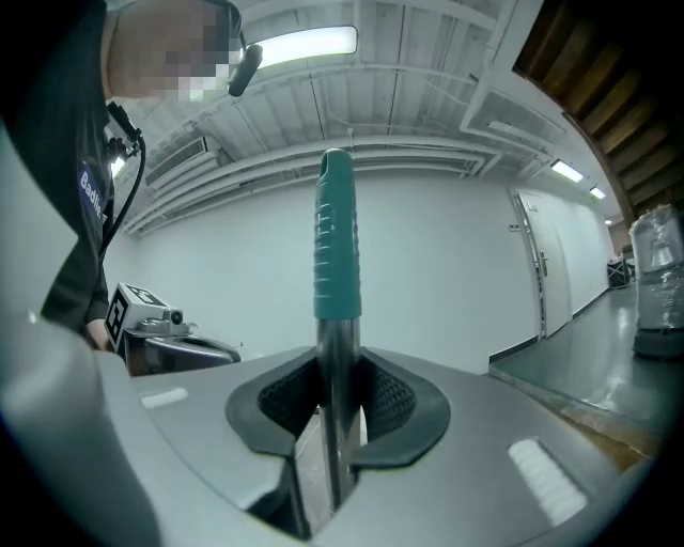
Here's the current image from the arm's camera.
The distance between the lens and the teal grip near (337, 244) is 0.3 feet.
Between the pole near (339, 364) and the spot at pixel (193, 303), the greater distance from the camera belongs to the spot at pixel (193, 303).
In the depth comparison of the spot at pixel (212, 228) and the spot at pixel (242, 339), the closer one is the spot at pixel (242, 339).
In camera coordinates, the spot at pixel (289, 236) has a depth of 5.2 feet.
The depth of the spot at pixel (397, 209) is 5.1 feet.
The spot at pixel (311, 287) lies at roughly 4.9 feet from the camera.
